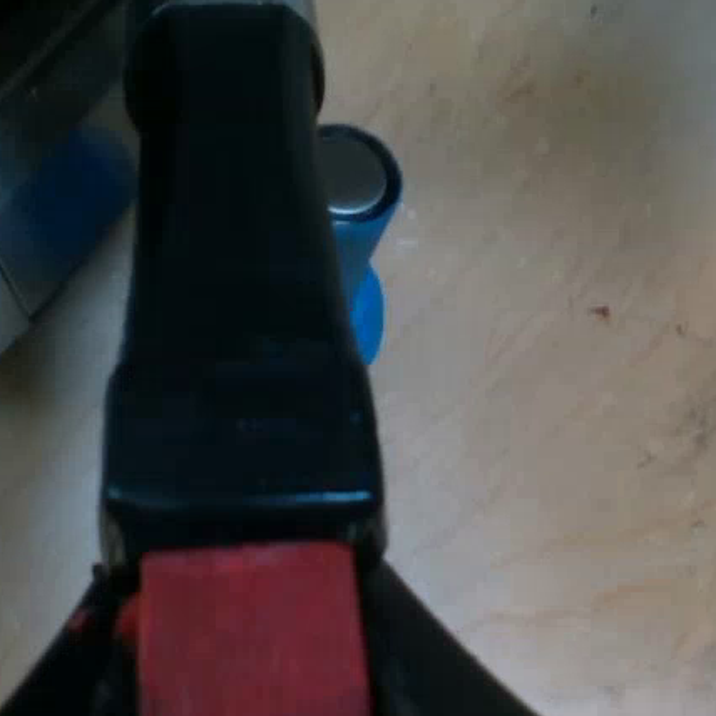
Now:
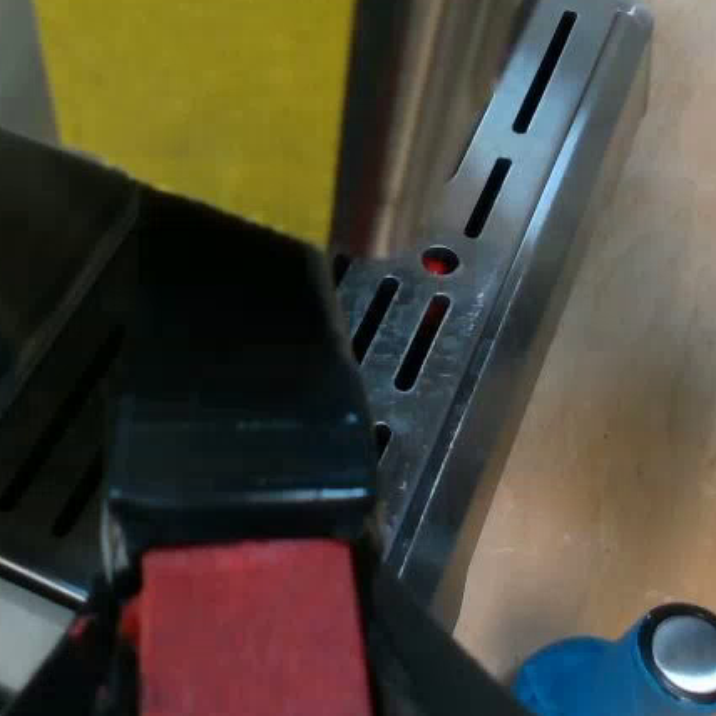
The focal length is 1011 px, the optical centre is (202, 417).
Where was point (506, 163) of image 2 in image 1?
out of view
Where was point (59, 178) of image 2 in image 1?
out of view
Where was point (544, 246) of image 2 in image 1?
out of view
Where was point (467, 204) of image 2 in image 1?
out of view
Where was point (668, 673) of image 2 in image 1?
hidden
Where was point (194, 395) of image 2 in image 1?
moved
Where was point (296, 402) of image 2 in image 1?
moved
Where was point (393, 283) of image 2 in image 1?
out of view
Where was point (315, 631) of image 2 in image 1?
moved
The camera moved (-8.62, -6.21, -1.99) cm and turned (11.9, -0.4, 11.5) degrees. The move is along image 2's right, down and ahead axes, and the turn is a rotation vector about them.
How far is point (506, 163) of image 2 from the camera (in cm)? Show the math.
In image 1: out of view, so can't triangulate
Depth ~ 32.9 cm
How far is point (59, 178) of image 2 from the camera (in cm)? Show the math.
In image 1: out of view, so can't triangulate
Depth ~ 26.5 cm
